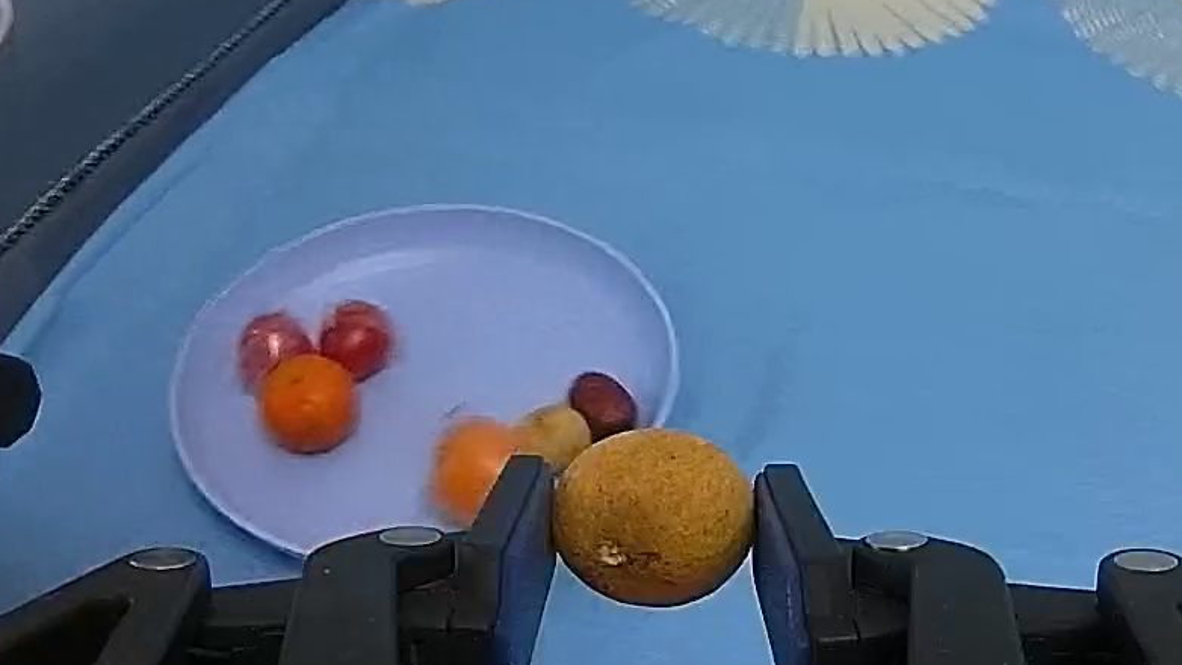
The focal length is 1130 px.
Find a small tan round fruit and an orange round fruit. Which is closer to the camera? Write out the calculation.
Small tan round fruit: pixel (652, 510), depth: about 13.2 cm
Orange round fruit: pixel (307, 395), depth: about 41.2 cm
Compare the depths: 13.2 < 41.2
Closer: small tan round fruit
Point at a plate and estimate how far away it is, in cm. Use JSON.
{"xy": [501, 306], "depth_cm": 48.9}
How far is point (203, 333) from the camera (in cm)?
44.7
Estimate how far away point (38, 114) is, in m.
0.481
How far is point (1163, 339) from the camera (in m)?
0.468
